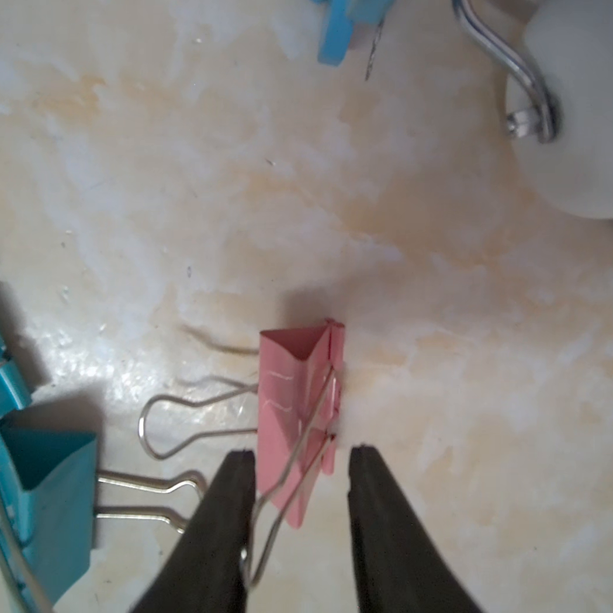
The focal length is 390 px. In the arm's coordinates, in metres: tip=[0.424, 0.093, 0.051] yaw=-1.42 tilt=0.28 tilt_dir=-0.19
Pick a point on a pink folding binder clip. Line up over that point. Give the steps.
Pink folding binder clip: pixel (298, 397)
Where the gripper would land: (295, 449)
Offset right in the image ~ 0.001 m
Offset up in the image ~ 0.013 m
Image right, in the arm's axes = (cos(yaw), sin(yaw)) = (cos(-1.42), sin(-1.42)) = (0.150, -0.989)
Image up, in the arm's axes = (-sin(yaw), cos(yaw)) = (0.989, 0.150)
Move = offset right * image right + offset up * image up = 0.001 * (0.150, -0.989) + 0.013 * (0.989, 0.150) = (0.013, 0.001) m
Target = tip + move = (0.424, 0.093) + (0.013, 0.001) = (0.437, 0.094) m
Length of the move = sqrt(0.013**2 + 0.001**2) = 0.013 m
Lined up already (within 0.02 m)? 0.013 < 0.02, so yes
